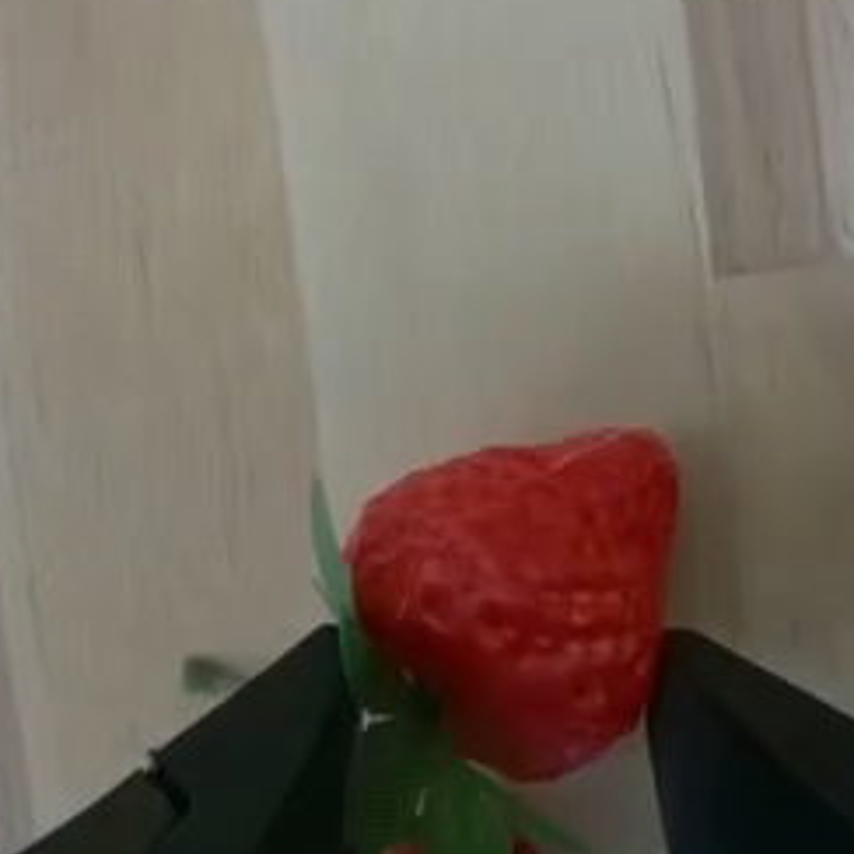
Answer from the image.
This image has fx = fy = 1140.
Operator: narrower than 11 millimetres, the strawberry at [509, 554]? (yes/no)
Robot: No.
